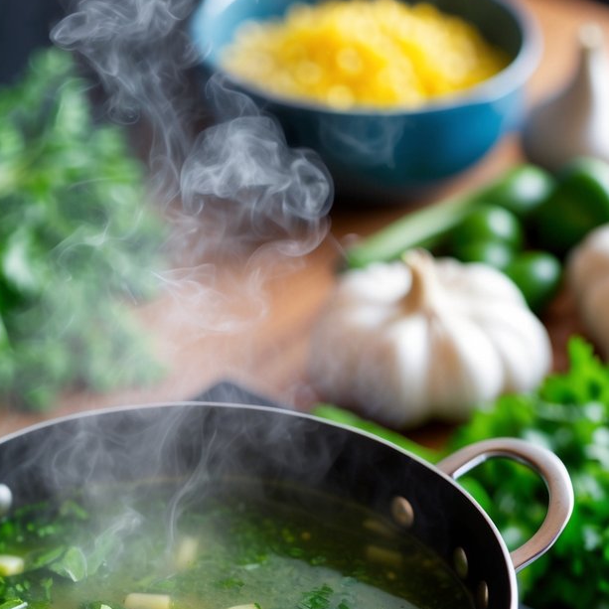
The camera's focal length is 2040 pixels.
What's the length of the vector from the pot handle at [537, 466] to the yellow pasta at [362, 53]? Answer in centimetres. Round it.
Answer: about 40 cm
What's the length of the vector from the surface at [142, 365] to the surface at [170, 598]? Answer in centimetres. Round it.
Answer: about 22 cm
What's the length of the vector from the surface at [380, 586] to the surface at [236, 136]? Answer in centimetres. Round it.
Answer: about 37 cm
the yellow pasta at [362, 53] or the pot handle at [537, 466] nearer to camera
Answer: the pot handle
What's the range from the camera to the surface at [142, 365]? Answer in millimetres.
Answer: about 804 mm
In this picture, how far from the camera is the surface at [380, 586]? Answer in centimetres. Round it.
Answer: about 61 cm
